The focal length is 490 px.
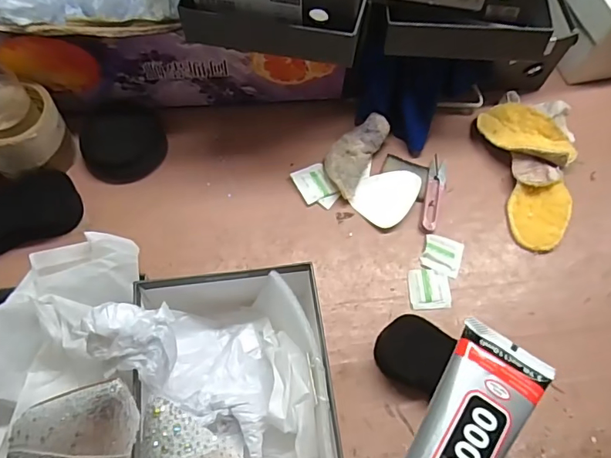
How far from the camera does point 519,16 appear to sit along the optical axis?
0.472 meters

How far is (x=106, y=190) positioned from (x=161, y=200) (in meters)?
0.063

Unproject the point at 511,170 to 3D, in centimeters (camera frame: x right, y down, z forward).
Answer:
(24.5, -7.0, 58.6)

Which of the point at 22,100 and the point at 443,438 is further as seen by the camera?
the point at 22,100

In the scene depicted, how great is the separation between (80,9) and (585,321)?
2.059ft

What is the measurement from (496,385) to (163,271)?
1.160 feet

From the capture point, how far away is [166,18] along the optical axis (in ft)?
1.579

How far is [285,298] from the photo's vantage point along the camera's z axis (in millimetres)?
429

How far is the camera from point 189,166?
58.5 cm

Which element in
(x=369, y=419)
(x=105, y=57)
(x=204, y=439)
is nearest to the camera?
(x=204, y=439)

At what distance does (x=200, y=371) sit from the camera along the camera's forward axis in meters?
0.454

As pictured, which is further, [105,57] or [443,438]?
[105,57]

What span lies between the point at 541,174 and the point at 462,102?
140mm

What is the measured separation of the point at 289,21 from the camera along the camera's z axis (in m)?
0.445

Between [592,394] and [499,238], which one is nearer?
[592,394]

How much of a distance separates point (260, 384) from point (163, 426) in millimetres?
219

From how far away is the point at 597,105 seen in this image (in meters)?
0.651

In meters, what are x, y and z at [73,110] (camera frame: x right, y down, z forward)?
(-0.269, -0.137, 0.571)

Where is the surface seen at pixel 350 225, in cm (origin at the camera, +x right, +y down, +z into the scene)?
(5.1, -0.4, 55.8)

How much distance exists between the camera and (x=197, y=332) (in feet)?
1.559

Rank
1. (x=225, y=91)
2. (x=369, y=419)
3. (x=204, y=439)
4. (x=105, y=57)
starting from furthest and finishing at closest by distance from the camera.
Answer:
1. (x=225, y=91)
2. (x=105, y=57)
3. (x=369, y=419)
4. (x=204, y=439)

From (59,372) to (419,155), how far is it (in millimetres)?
455

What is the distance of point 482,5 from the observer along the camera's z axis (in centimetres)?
47.2
